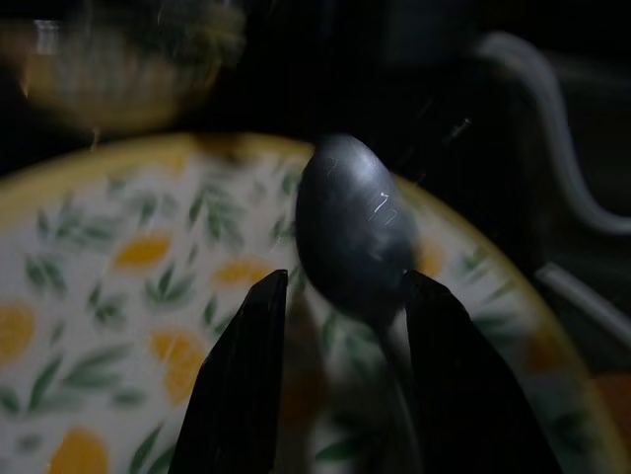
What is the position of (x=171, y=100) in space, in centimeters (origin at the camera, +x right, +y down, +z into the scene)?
(-6.0, -5.7, 16.2)

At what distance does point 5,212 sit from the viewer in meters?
0.136

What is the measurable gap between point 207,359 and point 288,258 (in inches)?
2.37

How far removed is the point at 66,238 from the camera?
0.437 ft

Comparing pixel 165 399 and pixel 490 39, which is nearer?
pixel 165 399

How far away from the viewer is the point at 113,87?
0.149 metres

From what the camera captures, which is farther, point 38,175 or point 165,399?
point 38,175

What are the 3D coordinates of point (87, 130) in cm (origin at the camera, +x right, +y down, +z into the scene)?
(-9.6, -4.5, 16.4)

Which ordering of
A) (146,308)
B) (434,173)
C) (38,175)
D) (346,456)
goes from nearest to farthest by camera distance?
(346,456) → (146,308) → (38,175) → (434,173)

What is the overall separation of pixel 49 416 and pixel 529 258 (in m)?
0.184

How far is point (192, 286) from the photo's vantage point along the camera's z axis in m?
0.128

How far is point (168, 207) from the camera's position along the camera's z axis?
145mm

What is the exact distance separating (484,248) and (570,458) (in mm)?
68

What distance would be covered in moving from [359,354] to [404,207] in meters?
0.049

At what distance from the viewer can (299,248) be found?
0.437ft

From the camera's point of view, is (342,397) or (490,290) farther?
(490,290)

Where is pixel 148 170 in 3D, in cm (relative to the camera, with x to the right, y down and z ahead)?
(-6.5, -2.6, 15.2)

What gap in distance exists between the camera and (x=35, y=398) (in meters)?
0.104

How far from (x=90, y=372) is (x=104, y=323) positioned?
0.015 meters

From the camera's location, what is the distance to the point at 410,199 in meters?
0.153

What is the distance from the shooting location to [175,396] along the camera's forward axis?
0.107m

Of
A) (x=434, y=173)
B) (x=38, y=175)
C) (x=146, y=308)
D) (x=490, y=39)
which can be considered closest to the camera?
(x=146, y=308)
